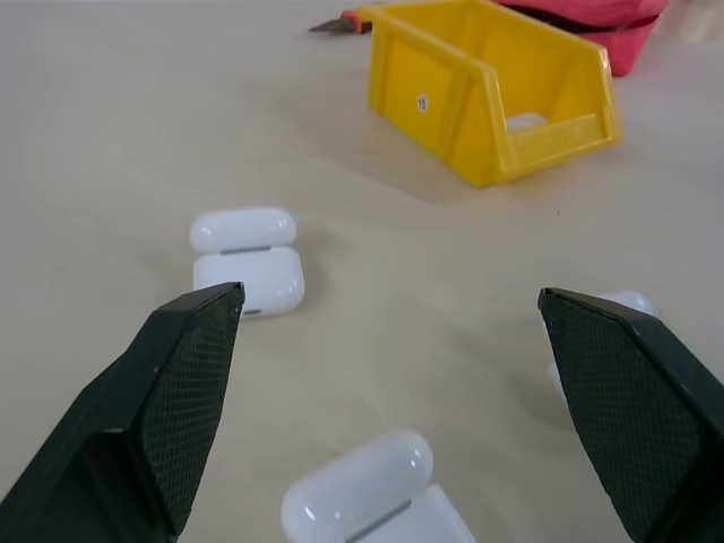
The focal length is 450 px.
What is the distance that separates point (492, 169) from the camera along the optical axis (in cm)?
27.2

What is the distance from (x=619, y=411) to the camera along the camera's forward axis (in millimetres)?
73

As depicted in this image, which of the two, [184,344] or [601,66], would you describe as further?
[601,66]

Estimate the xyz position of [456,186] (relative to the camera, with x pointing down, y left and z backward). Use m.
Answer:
(-0.057, -0.063, -0.293)

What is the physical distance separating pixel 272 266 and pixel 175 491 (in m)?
0.14

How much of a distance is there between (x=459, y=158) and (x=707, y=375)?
0.25 m

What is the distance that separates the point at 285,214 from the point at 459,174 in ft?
0.45

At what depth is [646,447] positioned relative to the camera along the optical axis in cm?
6.7

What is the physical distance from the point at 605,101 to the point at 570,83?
0.103 ft

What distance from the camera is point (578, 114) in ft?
1.05

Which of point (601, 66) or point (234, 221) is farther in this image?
point (601, 66)

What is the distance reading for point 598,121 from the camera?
0.31m

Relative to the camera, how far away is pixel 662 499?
2.51 inches

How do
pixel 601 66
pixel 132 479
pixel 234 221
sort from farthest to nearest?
pixel 601 66 → pixel 234 221 → pixel 132 479

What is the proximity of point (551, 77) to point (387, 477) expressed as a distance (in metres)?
0.32

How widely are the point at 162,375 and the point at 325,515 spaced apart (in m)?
0.09

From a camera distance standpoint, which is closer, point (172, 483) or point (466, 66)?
point (172, 483)

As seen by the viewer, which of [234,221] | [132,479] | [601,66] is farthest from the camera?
[601,66]

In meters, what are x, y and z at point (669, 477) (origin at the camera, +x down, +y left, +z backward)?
(0.029, -0.044, -0.063)

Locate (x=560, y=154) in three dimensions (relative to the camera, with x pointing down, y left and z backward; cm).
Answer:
(-7.6, -12.8, -28.5)

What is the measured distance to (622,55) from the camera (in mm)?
440

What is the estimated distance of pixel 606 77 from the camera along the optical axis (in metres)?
0.30

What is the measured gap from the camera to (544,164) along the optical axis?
0.28 metres
